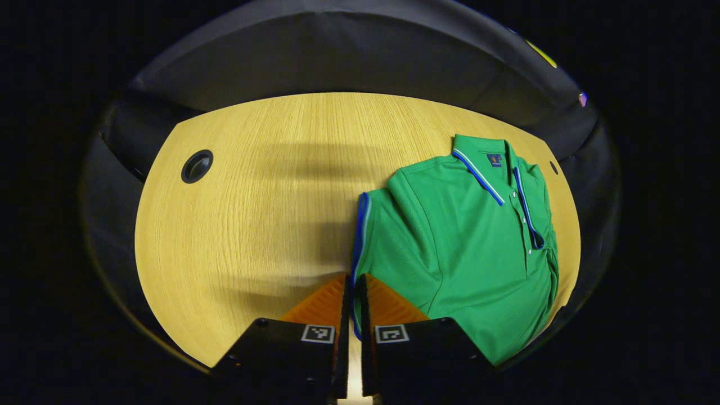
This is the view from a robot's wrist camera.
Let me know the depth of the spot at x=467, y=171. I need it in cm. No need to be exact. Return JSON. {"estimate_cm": 20}
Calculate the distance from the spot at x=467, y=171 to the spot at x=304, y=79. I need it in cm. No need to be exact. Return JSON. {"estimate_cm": 28}
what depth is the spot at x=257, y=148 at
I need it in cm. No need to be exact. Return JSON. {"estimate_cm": 18}
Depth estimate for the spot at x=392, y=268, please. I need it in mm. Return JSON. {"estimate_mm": 152}
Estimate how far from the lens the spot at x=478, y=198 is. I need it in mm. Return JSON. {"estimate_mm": 184}
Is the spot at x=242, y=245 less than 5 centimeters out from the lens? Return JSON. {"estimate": false}
